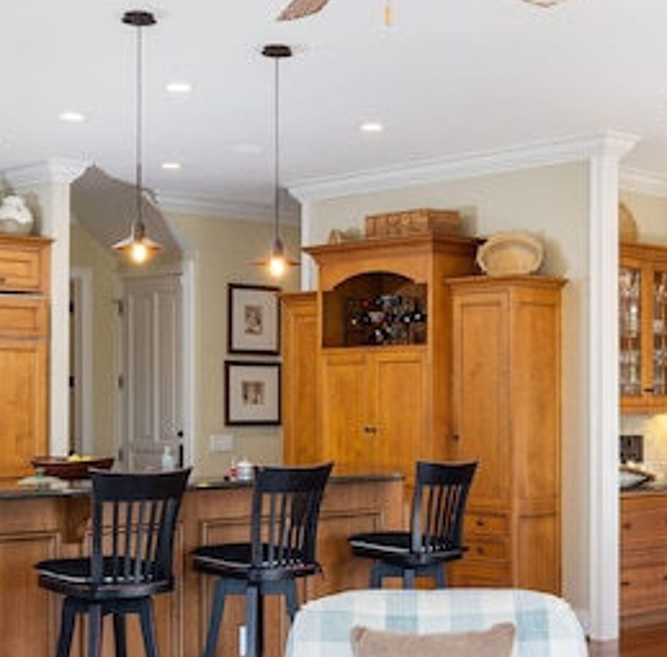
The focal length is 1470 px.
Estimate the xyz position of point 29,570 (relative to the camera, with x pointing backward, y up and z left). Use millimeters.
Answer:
(-5238, -848, 1068)

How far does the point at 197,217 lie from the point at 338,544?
15.1 ft

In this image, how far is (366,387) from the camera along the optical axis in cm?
858

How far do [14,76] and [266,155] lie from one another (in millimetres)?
2316

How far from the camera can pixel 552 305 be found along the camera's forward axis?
26.4 feet

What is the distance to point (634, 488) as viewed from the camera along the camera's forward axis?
850cm

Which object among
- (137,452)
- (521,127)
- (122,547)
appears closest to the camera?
(122,547)

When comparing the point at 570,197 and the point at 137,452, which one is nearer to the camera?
the point at 570,197

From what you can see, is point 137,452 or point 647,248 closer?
point 647,248

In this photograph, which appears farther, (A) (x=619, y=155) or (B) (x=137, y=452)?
(B) (x=137, y=452)

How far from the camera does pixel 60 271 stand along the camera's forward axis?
8.82 metres

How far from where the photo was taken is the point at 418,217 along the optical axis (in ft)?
27.8

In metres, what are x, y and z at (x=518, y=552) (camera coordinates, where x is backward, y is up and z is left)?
(-7.85, -1.18, -0.98)

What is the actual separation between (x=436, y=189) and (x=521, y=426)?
5.46ft

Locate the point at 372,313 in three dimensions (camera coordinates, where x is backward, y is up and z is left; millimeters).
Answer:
(-9043, 98, -238)

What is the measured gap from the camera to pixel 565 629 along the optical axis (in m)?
3.65

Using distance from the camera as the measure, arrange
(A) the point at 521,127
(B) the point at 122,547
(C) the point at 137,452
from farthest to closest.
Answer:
1. (C) the point at 137,452
2. (A) the point at 521,127
3. (B) the point at 122,547

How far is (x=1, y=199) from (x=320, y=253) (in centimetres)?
192

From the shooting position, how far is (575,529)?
806cm

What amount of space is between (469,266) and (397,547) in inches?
115

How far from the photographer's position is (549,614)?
3675 millimetres

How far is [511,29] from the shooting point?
5.48m

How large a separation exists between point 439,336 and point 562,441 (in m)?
0.89
